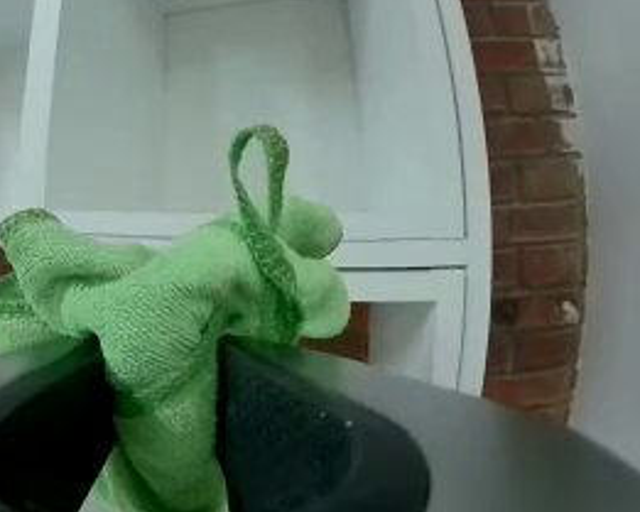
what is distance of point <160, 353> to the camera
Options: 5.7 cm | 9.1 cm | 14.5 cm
9.1 cm
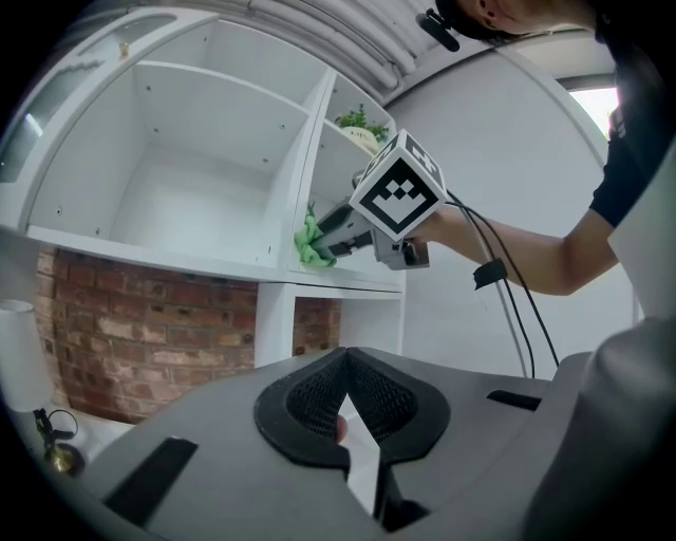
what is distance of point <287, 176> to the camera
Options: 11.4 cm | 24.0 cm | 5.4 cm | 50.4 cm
24.0 cm
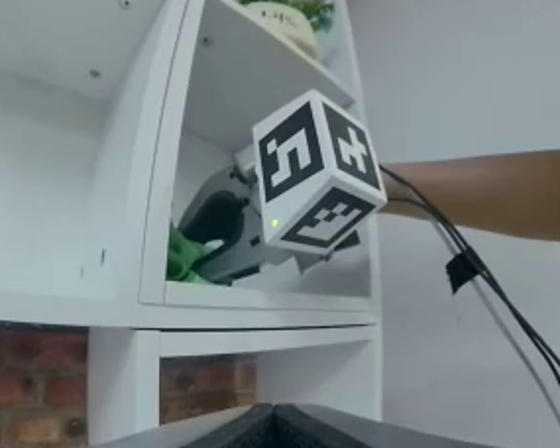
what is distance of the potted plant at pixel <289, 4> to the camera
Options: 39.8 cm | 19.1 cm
39.8 cm
